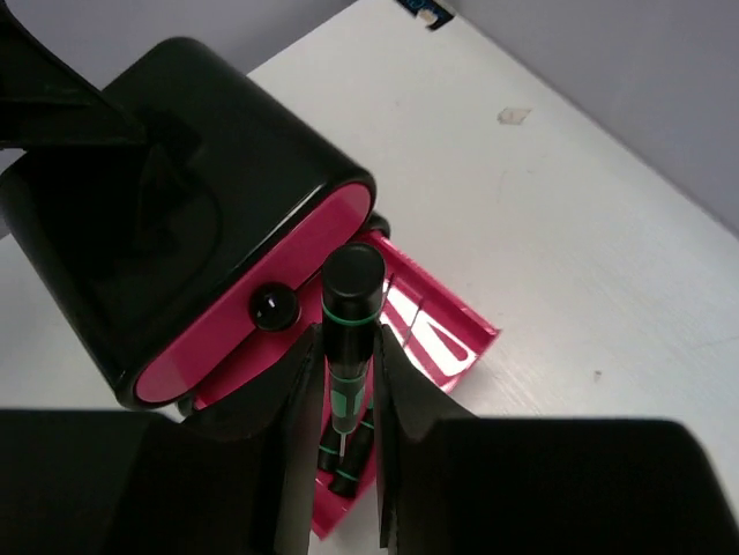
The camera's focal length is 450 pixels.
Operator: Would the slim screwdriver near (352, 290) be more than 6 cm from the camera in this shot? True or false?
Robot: True.
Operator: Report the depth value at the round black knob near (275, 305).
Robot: 26.0 cm.
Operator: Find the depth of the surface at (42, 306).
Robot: 48.9 cm.
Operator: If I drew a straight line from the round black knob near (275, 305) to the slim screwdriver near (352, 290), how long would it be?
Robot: 15.5 cm.
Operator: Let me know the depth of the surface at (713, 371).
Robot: 34.3 cm.
